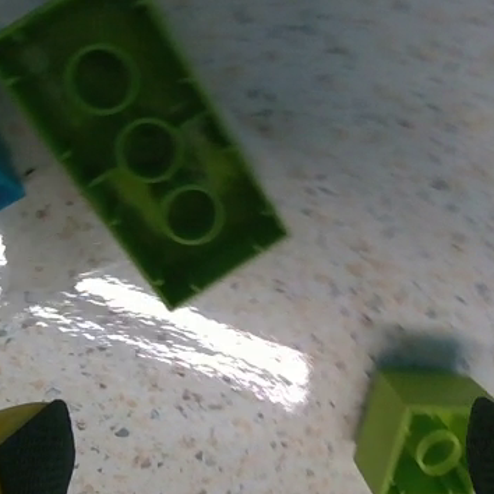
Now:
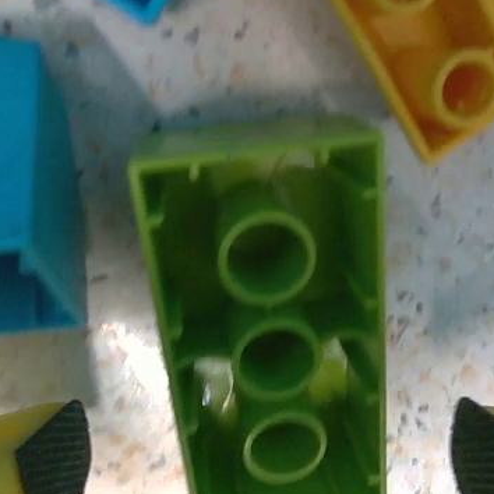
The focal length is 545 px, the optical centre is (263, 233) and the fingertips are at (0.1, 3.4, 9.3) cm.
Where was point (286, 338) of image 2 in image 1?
[148, 132]
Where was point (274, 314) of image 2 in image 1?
[131, 118]
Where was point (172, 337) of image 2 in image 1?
[65, 157]
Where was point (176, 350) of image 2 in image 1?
[80, 171]
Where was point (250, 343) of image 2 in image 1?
[125, 144]
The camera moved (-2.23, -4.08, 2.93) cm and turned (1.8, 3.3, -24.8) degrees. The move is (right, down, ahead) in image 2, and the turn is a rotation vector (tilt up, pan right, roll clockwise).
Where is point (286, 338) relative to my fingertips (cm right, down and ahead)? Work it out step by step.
Same point in image 1: (148, 132)
Lens distortion: small
Without the rotation = (148, 132) rotated by (-1.8, -3.3, 24.8) degrees = (167, 102)
Parallax in y = 102 − 338 = -236 px
Pixels from centre = 102 − 233 = -131 px
Depth = (focal length × move down − pixels from centre × move ahead) ÷ parallax = (545 × (-4.08) − (-131) × 2.93) ÷ (-236) = (-2223.6 − (-383.83)) ÷ (-236) = -1839.77 ÷ (-236) = 7.8 cm
Right of the camera = (x − centre x) × depth ÷ focal length = (286 − 263) × 7.8 ÷ 545 = 0.3 cm
Down from the camera = (y − centre y) × depth ÷ focal length = (338 − 233) × 7.8 ÷ 545 = 1.5 cm
Offset = (right, down, depth) − fingertips = (0.3, 1.5, 7.8) − (0.1, 3.4, 9.3) = (0.2, -1.9, -1.5) cm
If I closed now, would that point be between the fingertips? no
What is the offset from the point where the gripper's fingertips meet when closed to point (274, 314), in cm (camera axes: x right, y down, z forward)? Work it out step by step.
Same point in image 1: (131, 118)
Lens distortion: small
Without the rotation = (131, 118) rotated by (-1.8, -3.3, 24.8) degrees = (157, 82)
Parallax in y = 82 − 314 = -232 px
Pixels from centre = 82 − 233 = -151 px
Depth = (focal length × move down − pixels from centre × move ahead) ÷ parallax = (545 × (-4.08) − (-151) × 2.93) ÷ (-232) = (-2223.6 − (-442.43)) ÷ (-232) = -1781.17 ÷ (-232) = 7.7 cm
Right of the camera = (x − centre x) × depth ÷ focal length = (274 − 263) × 7.7 ÷ 545 = 0.2 cm
Down from the camera = (y − centre y) × depth ÷ focal length = (314 − 233) × 7.7 ÷ 545 = 1.1 cm
Offset = (right, down, depth) − fingertips = (0.2, 1.1, 7.7) − (0.1, 3.4, 9.3) = (0.1, -2.3, -1.6) cm
If I closed now, would that point be between the fingertips? no
